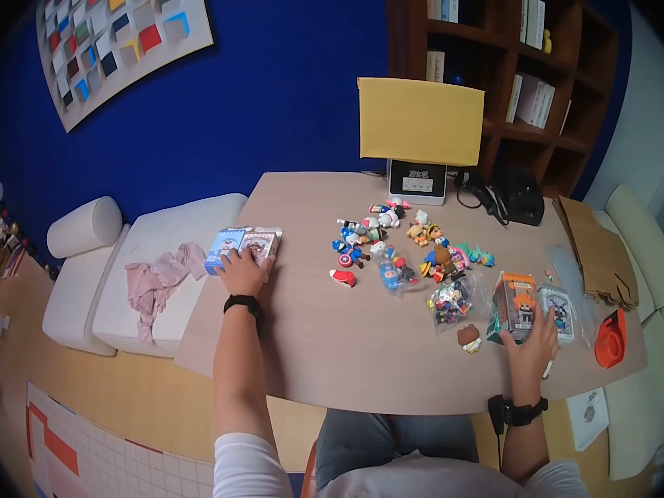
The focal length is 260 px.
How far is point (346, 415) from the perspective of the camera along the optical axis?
1.713 feet

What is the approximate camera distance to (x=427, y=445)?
44.5 centimetres

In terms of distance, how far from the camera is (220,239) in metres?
0.60

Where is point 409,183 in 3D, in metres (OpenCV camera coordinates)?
(0.201, -0.174, 0.632)

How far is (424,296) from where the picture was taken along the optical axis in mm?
485

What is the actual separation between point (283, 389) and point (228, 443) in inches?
7.77

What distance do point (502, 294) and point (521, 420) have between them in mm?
236

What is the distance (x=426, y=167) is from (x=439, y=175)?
0.04 meters

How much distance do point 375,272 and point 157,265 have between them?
1097 millimetres

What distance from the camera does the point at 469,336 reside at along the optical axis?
397mm

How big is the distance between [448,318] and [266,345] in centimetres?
35.1

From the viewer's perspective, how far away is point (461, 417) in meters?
0.49

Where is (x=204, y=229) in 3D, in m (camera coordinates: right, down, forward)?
(-0.678, -0.107, 1.239)

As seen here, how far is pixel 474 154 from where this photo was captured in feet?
1.75

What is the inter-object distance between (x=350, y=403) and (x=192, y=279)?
3.048 ft

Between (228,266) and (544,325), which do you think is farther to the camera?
(228,266)

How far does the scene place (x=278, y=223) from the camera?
0.66m

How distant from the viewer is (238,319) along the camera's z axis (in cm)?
36.6

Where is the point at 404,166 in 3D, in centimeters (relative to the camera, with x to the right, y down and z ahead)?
(18.6, -21.3, 61.6)
